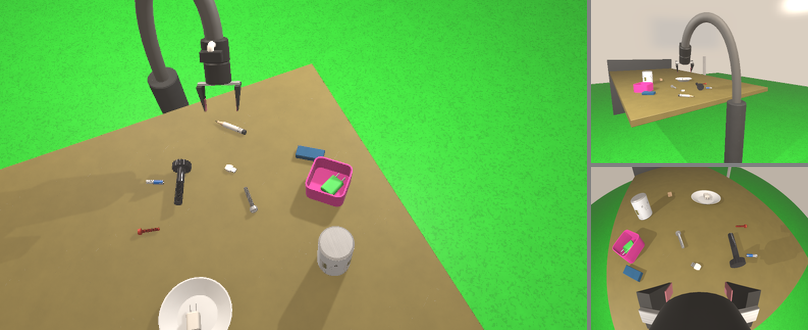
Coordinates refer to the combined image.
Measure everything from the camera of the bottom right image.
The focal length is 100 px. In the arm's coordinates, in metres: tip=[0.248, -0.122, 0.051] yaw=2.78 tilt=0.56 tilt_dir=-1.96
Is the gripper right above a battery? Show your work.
Battery: pixel (751, 255)
Spot straight below the gripper: (697, 294)
Gap right in the image ≈ 0.184 m
Gap up in the image ≈ 0.112 m
Image right, in the arm's axes = (cos(yaw), sin(yaw)) = (cos(2.78), sin(2.78)) = (-0.935, 0.354)
Image up, in the arm's axes = (-sin(yaw), cos(yaw)) = (-0.354, -0.935)
Move = gap right * image right + gap up * image up = 0.184 * (-0.935, 0.354) + 0.112 * (-0.354, -0.935) = (-0.212, -0.040) m
Target = tip + move = (0.248, -0.122) + (-0.212, -0.040) = (0.036, -0.162) m
Distance to move = sqrt((-0.212)^2 + (-0.040)^2) = 0.216 m
Lined up (within 0.02 m)? 0.216 >= 0.02, so no
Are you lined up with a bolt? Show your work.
Bolt: pixel (735, 261)
Spot straight below the gripper: (697, 294)
Gap right in the image ≈ 0.104 m
Gap up in the image ≈ 0.080 m
Image right, in the arm's axes = (cos(yaw), sin(yaw)) = (cos(2.78), sin(2.78)) = (-0.935, 0.354)
Image up, in the arm's axes = (-sin(yaw), cos(yaw)) = (-0.354, -0.935)
Move = gap right * image right + gap up * image up = 0.104 * (-0.935, 0.354) + 0.080 * (-0.354, -0.935) = (-0.126, -0.038) m
Target = tip + move = (0.248, -0.122) + (-0.126, -0.038) = (0.122, -0.160) m
Distance to move = sqrt((-0.126)^2 + (-0.038)^2) = 0.132 m
Lined up (within 0.02 m)? 0.132 >= 0.02, so no
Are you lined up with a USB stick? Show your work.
USB stick: pixel (696, 266)
Spot straight below the gripper: (697, 294)
Gap right in the image ≈ -0.003 m
Gap up in the image ≈ 0.081 m
Image right, in the arm's axes = (cos(yaw), sin(yaw)) = (cos(2.78), sin(2.78)) = (-0.935, 0.354)
Image up, in the arm's axes = (-sin(yaw), cos(yaw)) = (-0.354, -0.935)
Move = gap right * image right + gap up * image up = -0.003 * (-0.935, 0.354) + 0.081 * (-0.354, -0.935) = (-0.026, -0.077) m
Target = tip + move = (0.248, -0.122) + (-0.026, -0.077) = (0.222, -0.199) m
Distance to move = sqrt((-0.026)^2 + (-0.077)^2) = 0.081 m
Lined up (within 0.02 m)? 0.081 >= 0.02, so no
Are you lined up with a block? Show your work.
Block: pixel (633, 273)
Spot straight below the gripper: (697, 294)
Gap right in the image ≈ -0.202 m
Gap up in the image ≈ 0.047 m
Image right, in the arm's axes = (cos(yaw), sin(yaw)) = (cos(2.78), sin(2.78)) = (-0.935, 0.354)
Image up, in the arm's axes = (-sin(yaw), cos(yaw)) = (-0.354, -0.935)
Move = gap right * image right + gap up * image up = -0.202 * (-0.935, 0.354) + 0.047 * (-0.354, -0.935) = (0.172, -0.115) m
Target = tip + move = (0.248, -0.122) + (0.172, -0.115) = (0.420, -0.237) m
Distance to move = sqrt(0.172^2 + (-0.115)^2) = 0.207 m
Lined up (within 0.02 m)? 0.207 >= 0.02, so no
